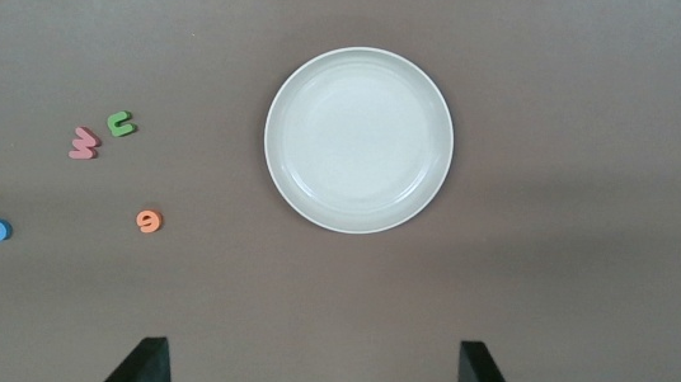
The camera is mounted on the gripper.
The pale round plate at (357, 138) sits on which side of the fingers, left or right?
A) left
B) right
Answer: B
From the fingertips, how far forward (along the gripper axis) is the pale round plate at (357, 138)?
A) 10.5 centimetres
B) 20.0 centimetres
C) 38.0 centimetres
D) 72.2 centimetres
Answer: C
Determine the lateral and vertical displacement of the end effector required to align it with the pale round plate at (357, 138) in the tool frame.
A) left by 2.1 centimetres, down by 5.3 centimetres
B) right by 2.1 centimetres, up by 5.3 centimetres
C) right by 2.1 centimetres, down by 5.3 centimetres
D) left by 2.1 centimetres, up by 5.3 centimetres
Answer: B
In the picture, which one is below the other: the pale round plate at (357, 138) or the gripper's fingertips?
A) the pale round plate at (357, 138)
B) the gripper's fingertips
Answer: B
